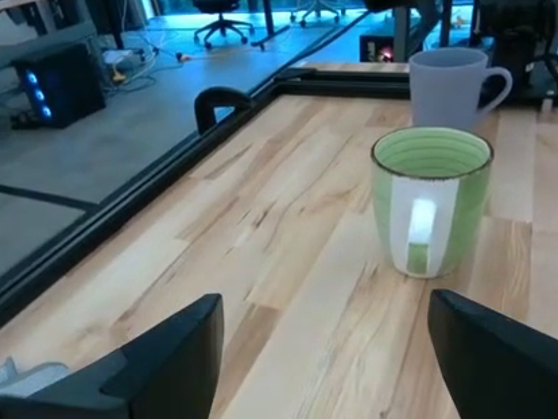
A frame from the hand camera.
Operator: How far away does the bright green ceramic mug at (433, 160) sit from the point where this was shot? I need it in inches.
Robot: 14.3
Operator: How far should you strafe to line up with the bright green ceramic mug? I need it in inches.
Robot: right by 4.5
